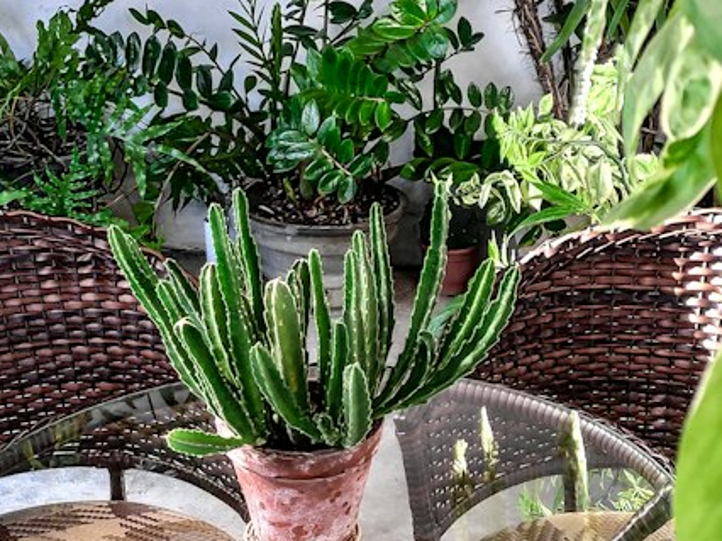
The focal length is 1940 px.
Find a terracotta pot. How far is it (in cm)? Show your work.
Pixel: (305, 496)
Edges: (248, 504), (365, 484)
Span in pixels = sqrt((365 - 248)**2 + (504 - 484)**2) = 119 px
True span ~ 9.5 cm
Distance from the camera = focal length * true span / span in pixels = 1940 * 9.5 / 119 = 154.9 cm
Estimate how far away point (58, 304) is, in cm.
207.1
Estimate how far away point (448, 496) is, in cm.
181.6
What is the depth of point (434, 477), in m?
1.830
